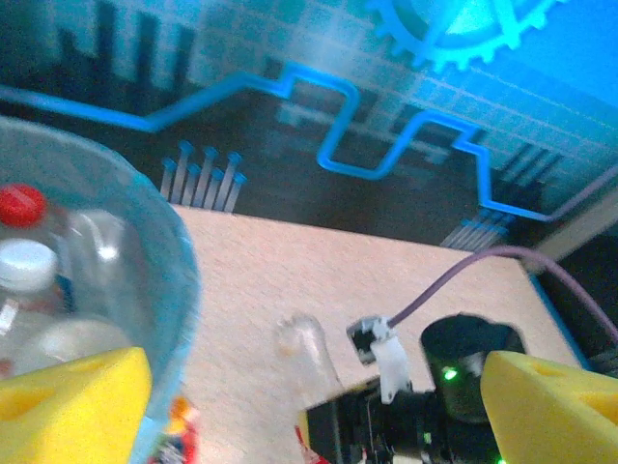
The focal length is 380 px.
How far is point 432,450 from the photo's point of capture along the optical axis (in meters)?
0.306

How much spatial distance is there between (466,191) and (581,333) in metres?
0.449

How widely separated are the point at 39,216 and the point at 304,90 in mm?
362

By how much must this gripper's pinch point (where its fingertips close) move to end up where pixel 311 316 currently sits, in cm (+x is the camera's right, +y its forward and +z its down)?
(0.3, 51.3, 10.3)

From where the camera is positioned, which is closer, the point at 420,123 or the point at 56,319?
the point at 56,319

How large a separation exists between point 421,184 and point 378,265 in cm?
17.7

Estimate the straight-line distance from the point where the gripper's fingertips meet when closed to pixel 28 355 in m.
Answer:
0.185

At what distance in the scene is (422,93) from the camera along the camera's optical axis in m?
0.551

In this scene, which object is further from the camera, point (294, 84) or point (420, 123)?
point (420, 123)

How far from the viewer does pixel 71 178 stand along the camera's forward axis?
0.290 m

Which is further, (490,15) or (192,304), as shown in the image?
(490,15)

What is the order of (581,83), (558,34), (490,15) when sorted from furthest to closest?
(581,83)
(558,34)
(490,15)

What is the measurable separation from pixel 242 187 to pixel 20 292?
42.7cm

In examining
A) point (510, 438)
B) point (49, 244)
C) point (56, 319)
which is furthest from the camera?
point (49, 244)

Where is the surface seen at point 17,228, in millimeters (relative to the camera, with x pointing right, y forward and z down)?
(-210, 268, -2)

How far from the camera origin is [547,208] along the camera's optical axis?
2.686 feet

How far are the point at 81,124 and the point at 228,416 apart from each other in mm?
430

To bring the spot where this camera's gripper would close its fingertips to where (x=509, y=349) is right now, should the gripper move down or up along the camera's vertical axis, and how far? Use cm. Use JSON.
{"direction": "down", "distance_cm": 4.7}

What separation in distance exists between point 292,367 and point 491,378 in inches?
18.92

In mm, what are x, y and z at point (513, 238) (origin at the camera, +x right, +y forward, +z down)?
(487, 891, 16)

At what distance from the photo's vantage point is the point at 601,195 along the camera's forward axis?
2.654ft

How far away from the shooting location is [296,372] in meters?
0.534

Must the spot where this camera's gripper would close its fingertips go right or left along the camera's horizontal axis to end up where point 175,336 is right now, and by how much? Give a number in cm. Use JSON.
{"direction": "left", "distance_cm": 8.1}

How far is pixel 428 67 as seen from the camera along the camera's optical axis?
519 millimetres

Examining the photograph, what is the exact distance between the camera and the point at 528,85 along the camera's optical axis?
0.566 metres

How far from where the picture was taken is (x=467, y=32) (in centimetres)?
48.9

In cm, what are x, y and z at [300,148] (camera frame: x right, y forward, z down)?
(-1.3, 59.4, -13.1)
